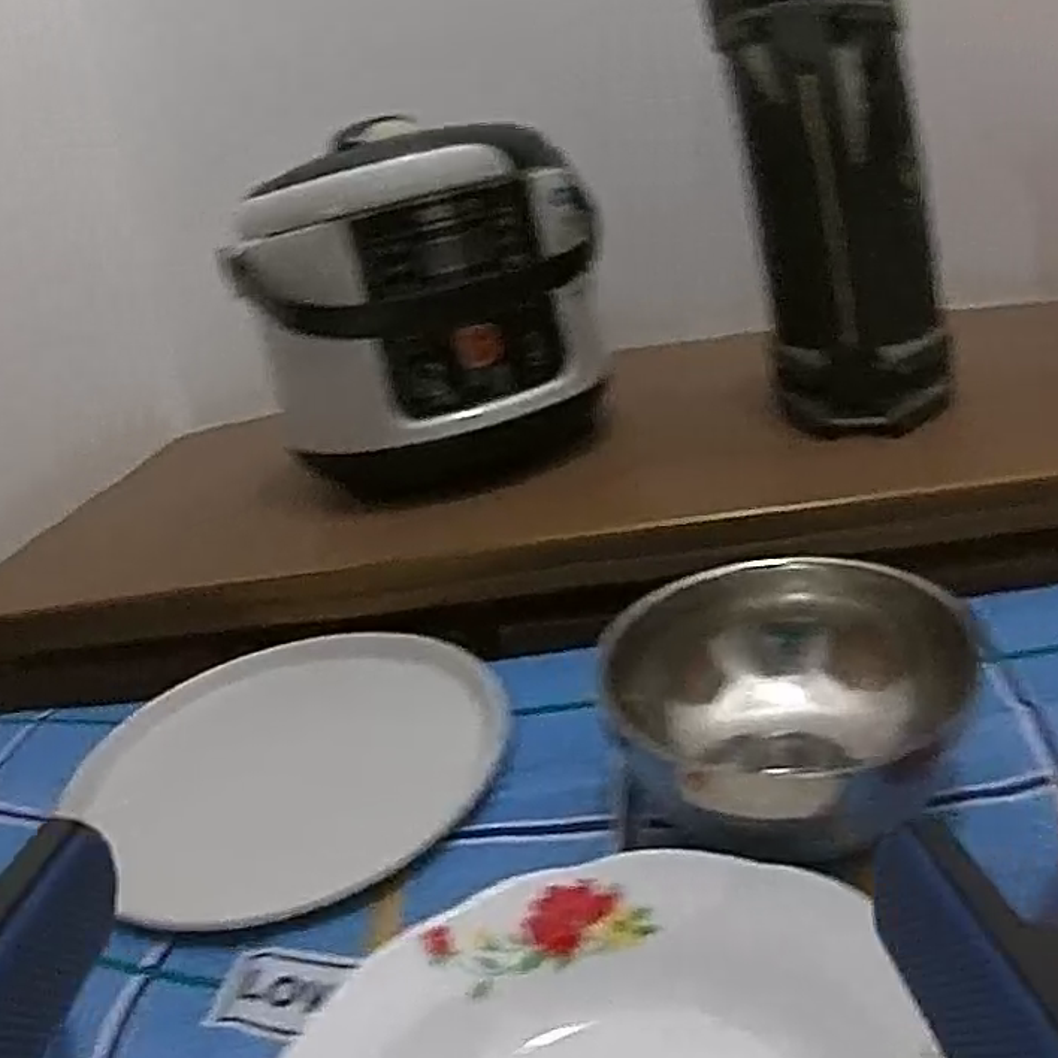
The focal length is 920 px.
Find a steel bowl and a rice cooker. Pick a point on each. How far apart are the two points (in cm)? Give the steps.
Steel bowl: pixel (785, 707), depth: about 31.1 cm
Rice cooker: pixel (411, 269), depth: about 46.3 cm
Gap across the image: about 25.2 cm
Depth gap = 46.3 - 31.1 = 15.2 cm
Straight-line distance = sqrt(gap across the image^2 + depth gap^2) = sqrt(25.2^2 + 15.2^2) = 29.4 cm
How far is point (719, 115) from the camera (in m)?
0.685
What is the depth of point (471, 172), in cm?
45.4
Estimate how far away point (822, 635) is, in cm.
31.4
